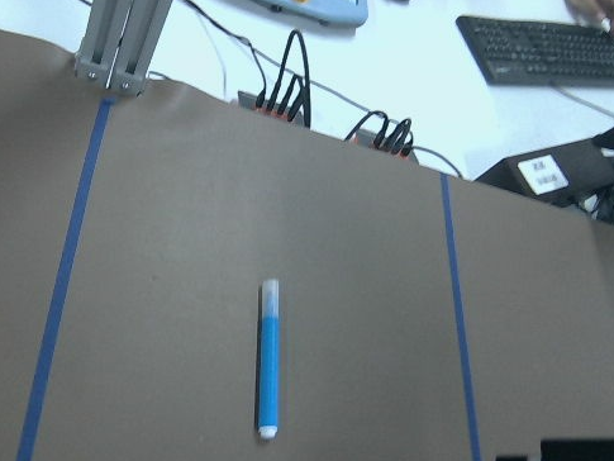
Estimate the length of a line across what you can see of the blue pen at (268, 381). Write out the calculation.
Actual size ≈ 13.9 cm
Edges: (267, 440), (271, 279)
Size in pixels = √((271 - 267)² + (440 - 279)²) = 161 px
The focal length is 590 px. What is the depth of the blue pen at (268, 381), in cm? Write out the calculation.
Depth = focal length × actual size / size in pixels = 590 × 13.9 / 161 = 50.9 cm
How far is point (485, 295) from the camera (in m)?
0.643
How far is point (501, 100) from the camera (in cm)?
100.9
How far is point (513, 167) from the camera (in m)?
0.821
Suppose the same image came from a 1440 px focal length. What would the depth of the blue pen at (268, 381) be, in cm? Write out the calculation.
Depth = focal length × actual size / size in pixels = 1440 × 13.9 / 161 = 124.3 cm
